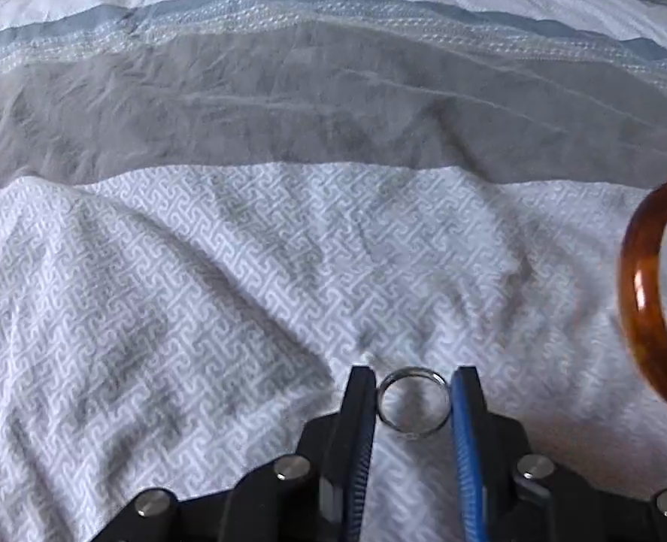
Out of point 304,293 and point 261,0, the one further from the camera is point 261,0.
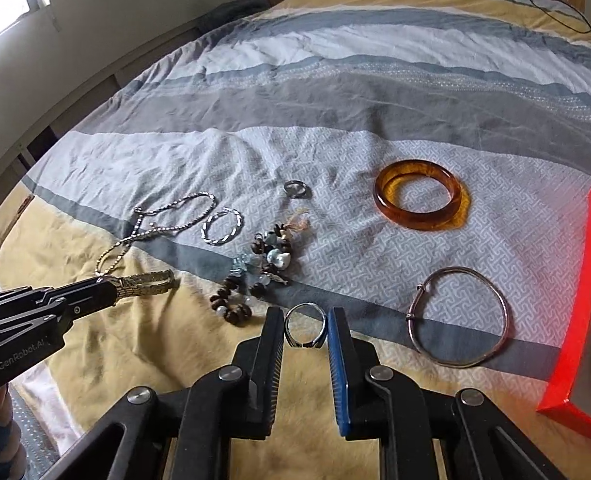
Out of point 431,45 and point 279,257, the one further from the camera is point 431,45.
